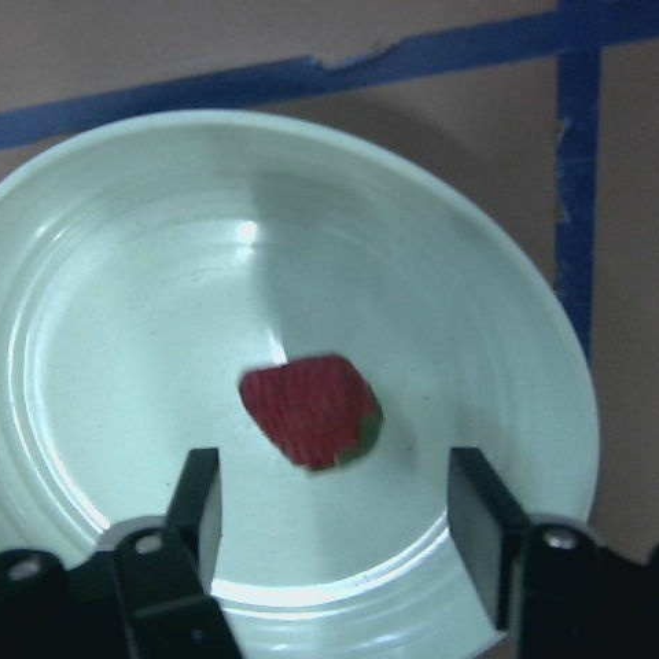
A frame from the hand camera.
How deep is the red strawberry near (313, 405) relative to the fingertips, in the gripper's pointing direction, in centimeters?
Answer: 2.6 cm.
camera to the plate near (173, 253) distance pls
Give it in centimeters.
Answer: 18.2 cm.
The gripper should point straight at the plate near (173, 253). How far must it move in each in-plane direction, in centimeters?
Answer: Left 4.5 cm, then up 5.4 cm.
Measure the sideways offset of the red strawberry near (313, 405) from the jaws. Give it in centimeters.
Answer: Left 0.5 cm.
